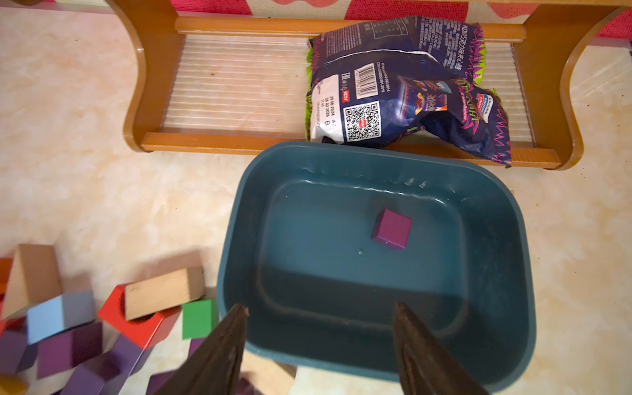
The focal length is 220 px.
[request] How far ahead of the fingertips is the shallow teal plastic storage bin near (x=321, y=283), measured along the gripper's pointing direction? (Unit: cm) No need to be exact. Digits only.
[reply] 10
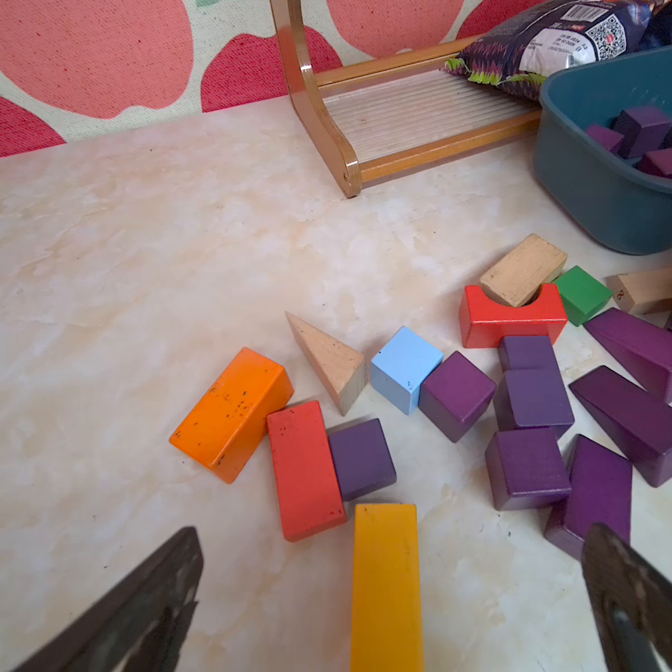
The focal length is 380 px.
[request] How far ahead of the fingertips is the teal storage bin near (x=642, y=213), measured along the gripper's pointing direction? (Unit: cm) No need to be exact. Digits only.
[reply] 19
